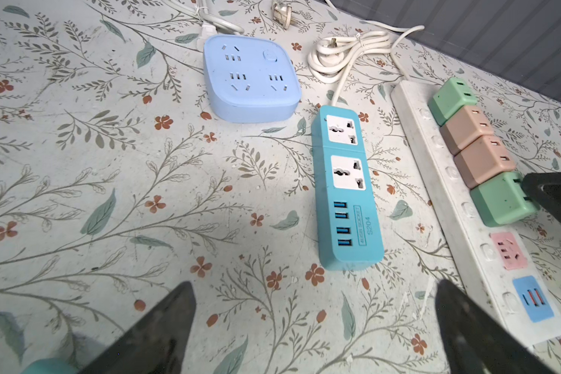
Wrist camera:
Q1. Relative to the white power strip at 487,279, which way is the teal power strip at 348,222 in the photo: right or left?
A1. Left.

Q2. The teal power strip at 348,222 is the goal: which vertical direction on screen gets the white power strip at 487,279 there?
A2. Up.

